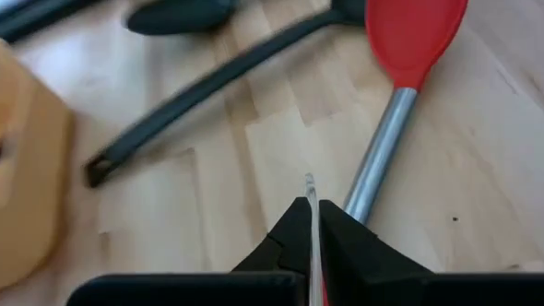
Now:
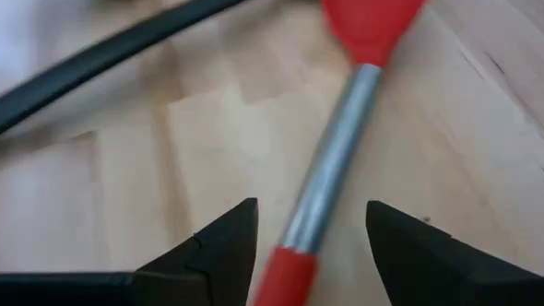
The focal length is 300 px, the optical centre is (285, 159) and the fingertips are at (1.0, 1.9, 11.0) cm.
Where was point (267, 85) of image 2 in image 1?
[322, 106]
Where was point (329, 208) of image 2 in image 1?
[369, 209]
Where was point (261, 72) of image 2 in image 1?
[317, 96]
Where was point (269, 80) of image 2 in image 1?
[324, 102]
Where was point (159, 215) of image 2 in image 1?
[243, 212]
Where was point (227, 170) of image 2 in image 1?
[291, 177]
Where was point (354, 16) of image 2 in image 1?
[396, 44]
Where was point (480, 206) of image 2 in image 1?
[506, 209]
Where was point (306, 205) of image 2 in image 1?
[352, 206]
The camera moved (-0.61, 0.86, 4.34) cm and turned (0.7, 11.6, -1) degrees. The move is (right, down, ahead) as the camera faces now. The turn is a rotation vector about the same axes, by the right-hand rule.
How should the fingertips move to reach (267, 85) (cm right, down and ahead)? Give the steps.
Same point in image 1: (322, 106)
Lens distortion: small
Corrected for the turn = (322, 106) rotated by (-0.7, -11.6, 1) degrees = (262, 110)
Parallax in y = 110 − 85 = 25 px
Pixels from centre = 110 − 159 = -49 px
Depth = (focal length × move down − pixels from centre × move ahead) ÷ parallax = (300 × 0.86 − (-49) × 4.34) ÷ 25 = (258 − (-212.66)) ÷ 25 = 470.66 ÷ 25 = 18.8 cm
Right of the camera = (x − centre x) × depth ÷ focal length = (267 − 285) × 18.8 ÷ 300 = -1.1 cm
Down from the camera = (y − centre y) × depth ÷ focal length = (85 − 159) × 18.8 ÷ 300 = -4.6 cm
From the fingertips = (right, down, depth) − fingertips = (-1.1, -4.6, 18.8) − (1.0, 1.9, 11.0) = (-2.1, -6.5, 7.8) cm
Would the fingertips close on that exact spot? no
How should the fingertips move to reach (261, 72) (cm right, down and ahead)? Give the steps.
Same point in image 1: (317, 96)
Lens distortion: small
Corrected for the turn = (317, 96) rotated by (-0.7, -11.6, 1) degrees = (257, 100)
Parallax in y = 100 − 72 = 28 px
Pixels from centre = 100 − 159 = -59 px
Depth = (focal length × move down − pixels from centre × move ahead) ÷ parallax = (300 × 0.86 − (-59) × 4.34) ÷ 28 = (258 − (-256.06)) ÷ 28 = 514.06 ÷ 28 = 18.4 cm
Right of the camera = (x − centre x) × depth ÷ focal length = (261 − 285) × 18.4 ÷ 300 = -1.5 cm
Down from the camera = (y − centre y) × depth ÷ focal length = (72 − 159) × 18.4 ÷ 300 = -5.3 cm
From the fingertips = (right, down, depth) − fingertips = (-1.5, -5.3, 18.4) − (1.0, 1.9, 11.0) = (-2.5, -7.2, 7.4) cm
Would the fingertips close on that exact spot? no
